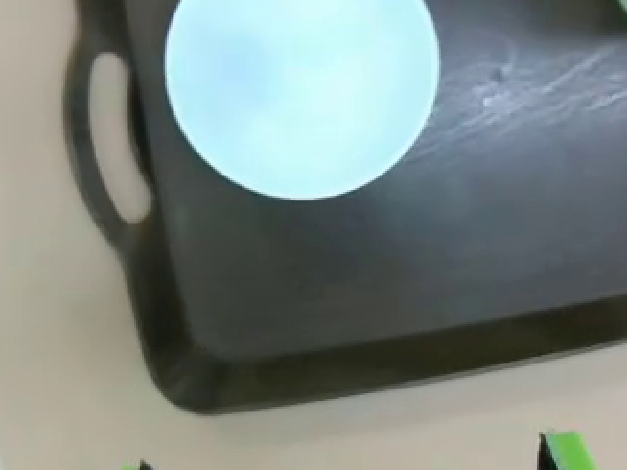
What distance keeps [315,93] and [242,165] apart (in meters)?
0.048

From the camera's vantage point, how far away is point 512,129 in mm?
361

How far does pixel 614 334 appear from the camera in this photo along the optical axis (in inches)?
14.65

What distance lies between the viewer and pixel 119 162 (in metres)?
0.335

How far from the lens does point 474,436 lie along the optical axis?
39.3 centimetres

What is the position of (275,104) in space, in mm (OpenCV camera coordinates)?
(-18, -61, 319)

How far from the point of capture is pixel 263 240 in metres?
0.351

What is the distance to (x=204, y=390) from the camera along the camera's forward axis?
35.1cm

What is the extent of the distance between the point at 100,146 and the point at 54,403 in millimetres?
139

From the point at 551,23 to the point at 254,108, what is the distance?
17.1 cm

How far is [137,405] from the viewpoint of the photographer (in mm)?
355

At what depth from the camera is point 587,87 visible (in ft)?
1.195

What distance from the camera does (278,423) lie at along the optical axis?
370mm

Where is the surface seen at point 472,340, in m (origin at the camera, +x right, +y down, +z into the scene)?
(0.087, 0.058, 0.371)

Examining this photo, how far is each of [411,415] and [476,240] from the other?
10.5cm

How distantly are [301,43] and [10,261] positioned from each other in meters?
0.183

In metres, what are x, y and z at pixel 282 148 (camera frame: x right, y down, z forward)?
(-0.014, -0.040, 0.320)

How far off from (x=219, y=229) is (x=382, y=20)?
0.426 feet
